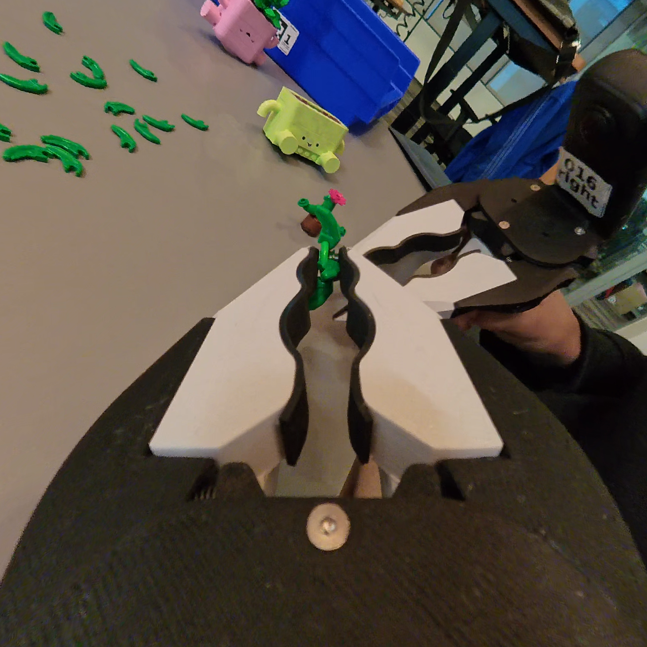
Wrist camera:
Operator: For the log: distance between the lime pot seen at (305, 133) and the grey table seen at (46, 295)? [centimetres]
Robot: approximately 23.7 centimeters
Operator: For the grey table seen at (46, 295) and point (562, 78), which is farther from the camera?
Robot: point (562, 78)
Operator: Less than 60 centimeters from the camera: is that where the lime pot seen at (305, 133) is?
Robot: yep
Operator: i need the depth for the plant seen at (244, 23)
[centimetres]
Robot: approximately 32.1 centimeters
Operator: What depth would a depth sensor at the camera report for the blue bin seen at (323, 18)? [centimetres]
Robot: approximately 36.4 centimeters
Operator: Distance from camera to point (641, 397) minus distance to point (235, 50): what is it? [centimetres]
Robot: approximately -10.4 centimeters
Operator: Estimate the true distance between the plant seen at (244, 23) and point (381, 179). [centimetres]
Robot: approximately 21.7 centimeters
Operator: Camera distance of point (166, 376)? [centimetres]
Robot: approximately 8.1 centimeters
